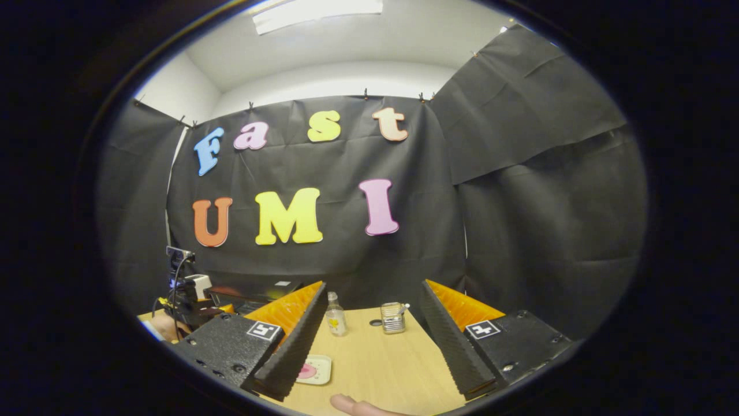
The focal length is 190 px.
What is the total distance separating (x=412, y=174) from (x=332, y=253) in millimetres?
634

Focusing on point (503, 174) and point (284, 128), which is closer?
point (503, 174)

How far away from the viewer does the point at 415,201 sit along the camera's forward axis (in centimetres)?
96.1

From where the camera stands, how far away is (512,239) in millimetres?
612

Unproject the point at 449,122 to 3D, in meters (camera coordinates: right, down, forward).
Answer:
(0.489, -0.632, 0.969)

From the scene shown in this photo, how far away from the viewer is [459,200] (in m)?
0.967

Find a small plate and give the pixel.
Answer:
[312,370]

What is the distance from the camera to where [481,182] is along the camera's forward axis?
79.2cm

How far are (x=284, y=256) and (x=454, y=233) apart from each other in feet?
2.938

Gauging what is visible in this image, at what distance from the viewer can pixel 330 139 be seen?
984mm

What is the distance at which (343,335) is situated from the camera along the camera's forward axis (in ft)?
1.594

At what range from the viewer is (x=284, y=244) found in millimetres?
837

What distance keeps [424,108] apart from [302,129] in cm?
86.3

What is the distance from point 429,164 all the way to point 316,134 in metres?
0.696

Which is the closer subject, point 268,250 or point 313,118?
point 268,250

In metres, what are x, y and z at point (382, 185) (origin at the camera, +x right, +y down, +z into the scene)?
(0.057, -0.152, 0.953)

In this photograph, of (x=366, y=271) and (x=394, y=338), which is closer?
(x=394, y=338)

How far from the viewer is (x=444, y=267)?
0.899 metres
